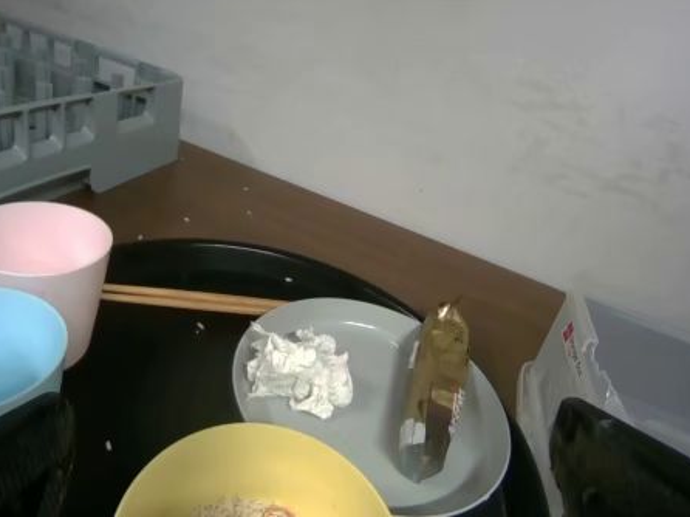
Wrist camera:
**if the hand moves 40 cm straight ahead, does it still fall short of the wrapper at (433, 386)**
no

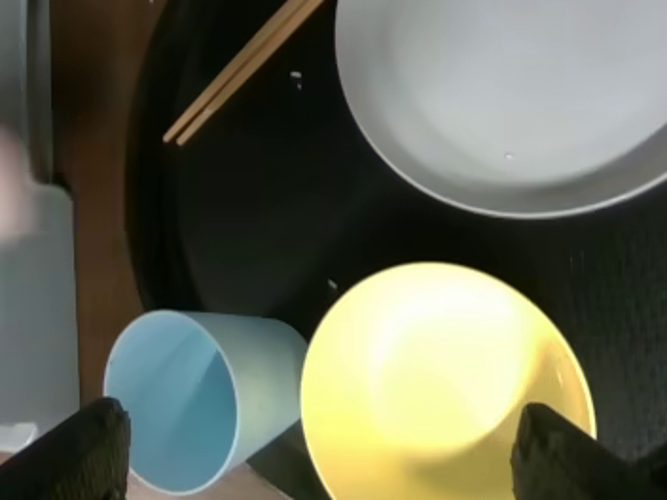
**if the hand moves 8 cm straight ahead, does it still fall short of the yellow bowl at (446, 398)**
yes

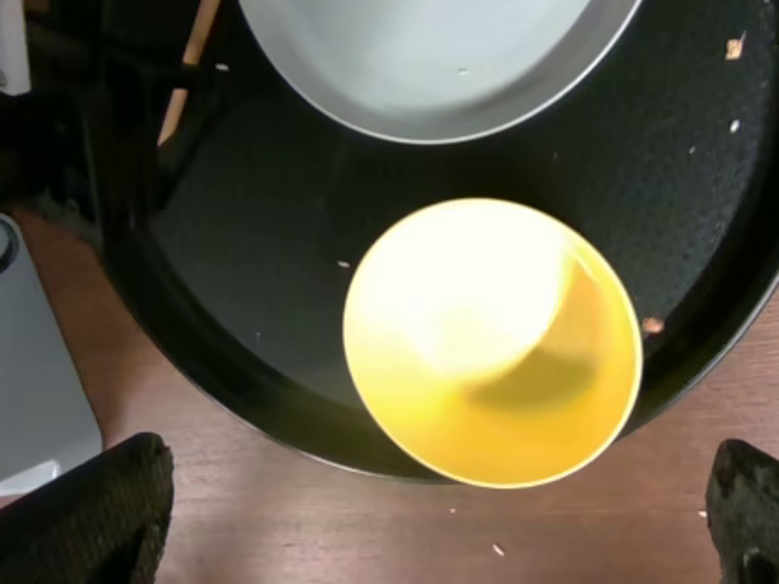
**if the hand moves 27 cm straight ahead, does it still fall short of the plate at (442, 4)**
no

